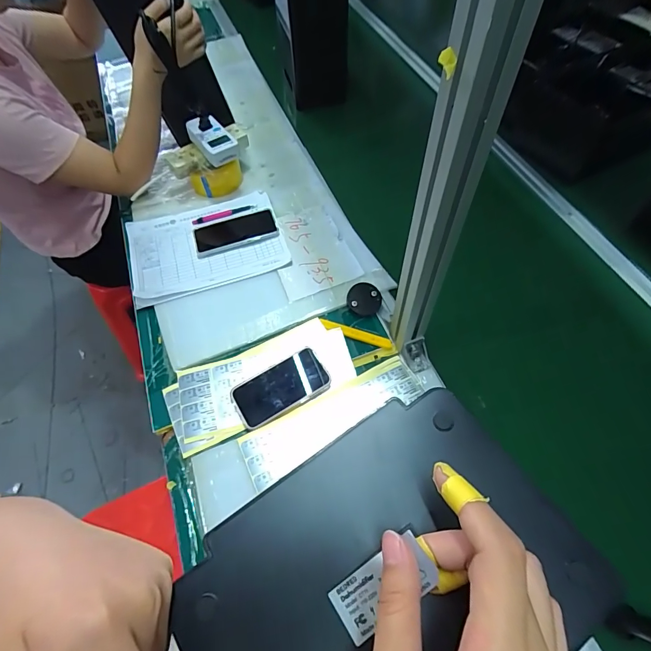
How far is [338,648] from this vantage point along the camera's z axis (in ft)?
0.614

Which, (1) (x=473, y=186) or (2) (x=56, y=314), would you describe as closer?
(1) (x=473, y=186)

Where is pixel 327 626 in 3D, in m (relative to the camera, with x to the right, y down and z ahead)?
(0.001, 0.145, 0.192)

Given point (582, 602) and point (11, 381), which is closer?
point (582, 602)

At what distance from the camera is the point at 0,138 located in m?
0.671

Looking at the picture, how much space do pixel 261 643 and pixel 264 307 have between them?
55.1 centimetres

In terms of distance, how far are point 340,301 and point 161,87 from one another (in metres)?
0.527

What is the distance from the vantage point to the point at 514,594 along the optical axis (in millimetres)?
142

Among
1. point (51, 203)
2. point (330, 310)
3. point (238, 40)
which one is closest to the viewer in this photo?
point (330, 310)

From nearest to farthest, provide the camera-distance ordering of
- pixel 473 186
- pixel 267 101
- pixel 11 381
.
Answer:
pixel 473 186, pixel 267 101, pixel 11 381

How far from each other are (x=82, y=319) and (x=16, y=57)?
1008 mm

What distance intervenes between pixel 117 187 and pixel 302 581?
856 millimetres

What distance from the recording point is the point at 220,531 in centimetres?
21.2

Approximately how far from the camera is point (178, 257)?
78.4 centimetres

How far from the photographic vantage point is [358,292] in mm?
699

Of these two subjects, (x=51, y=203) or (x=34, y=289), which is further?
(x=34, y=289)

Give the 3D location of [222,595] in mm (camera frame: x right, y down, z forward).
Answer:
(-52, 135, 200)

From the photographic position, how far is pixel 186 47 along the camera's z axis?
74.7cm

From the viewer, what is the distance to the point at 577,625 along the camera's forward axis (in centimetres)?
18.5

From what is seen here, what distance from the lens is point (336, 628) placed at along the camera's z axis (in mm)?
191

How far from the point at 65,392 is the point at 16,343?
1.292 ft

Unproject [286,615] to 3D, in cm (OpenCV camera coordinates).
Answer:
(-1.9, 14.3, 19.6)

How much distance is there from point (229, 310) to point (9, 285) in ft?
5.107
